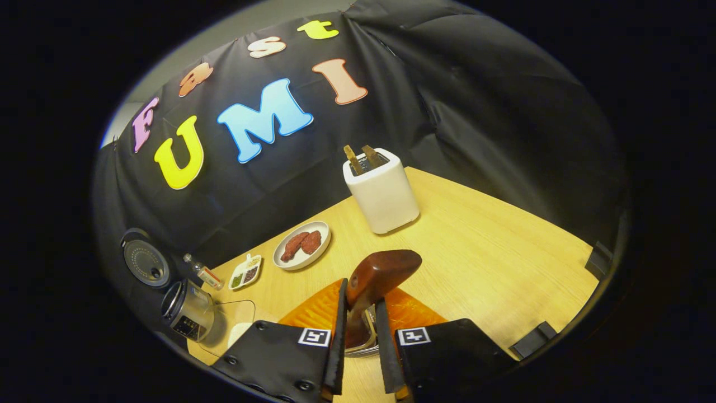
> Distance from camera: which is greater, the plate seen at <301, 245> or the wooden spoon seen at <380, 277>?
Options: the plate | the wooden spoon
the plate
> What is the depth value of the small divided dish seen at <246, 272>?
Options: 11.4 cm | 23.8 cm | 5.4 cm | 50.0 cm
50.0 cm
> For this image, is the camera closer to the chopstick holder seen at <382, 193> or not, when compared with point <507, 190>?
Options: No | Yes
Yes
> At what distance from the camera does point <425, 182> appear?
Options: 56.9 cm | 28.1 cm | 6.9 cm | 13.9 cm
56.9 cm
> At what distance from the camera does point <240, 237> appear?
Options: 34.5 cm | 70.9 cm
70.9 cm
